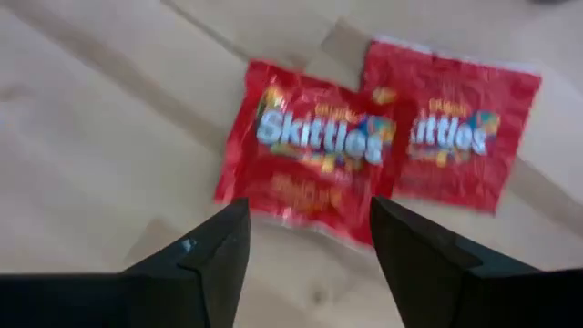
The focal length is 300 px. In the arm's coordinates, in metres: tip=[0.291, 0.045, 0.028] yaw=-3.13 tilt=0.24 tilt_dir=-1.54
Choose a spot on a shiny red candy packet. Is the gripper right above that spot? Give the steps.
Shiny red candy packet: at (316, 141)
Where the gripper would land: (312, 192)
Gap right in the picture ≈ 0.002 m
Gap up in the picture ≈ 0.025 m
Picture right, in the arm's axes = (cos(yaw), sin(yaw)) = (cos(-3.13), sin(-3.13)) = (-1.000, -0.012)
Picture up, in the arm's axes = (-sin(yaw), cos(yaw)) = (0.012, -1.000)
Move = gap right * picture right + gap up * picture up = 0.002 * (-1.000, -0.012) + 0.025 * (0.012, -1.000) = (-0.002, -0.025) m
New position = tip + move = (0.291, 0.045) + (-0.002, -0.025) = (0.289, 0.020) m
Length of the move = sqrt((-0.002)^2 + (-0.025)^2) = 0.025 m
Lined up (within 0.02 m)? 0.025 >= 0.02, so no
